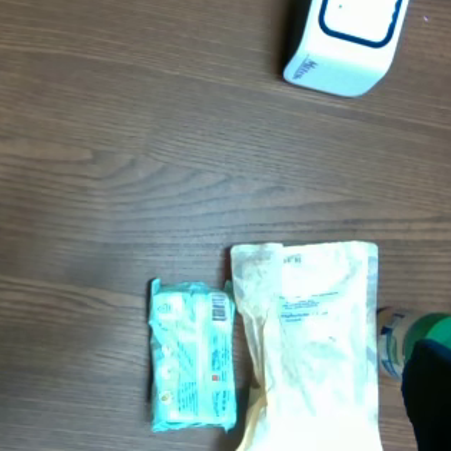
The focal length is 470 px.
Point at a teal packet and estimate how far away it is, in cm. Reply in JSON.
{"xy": [194, 308], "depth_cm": 40.3}
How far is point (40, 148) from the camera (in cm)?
42.3
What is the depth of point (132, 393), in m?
0.41
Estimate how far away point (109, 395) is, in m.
0.40
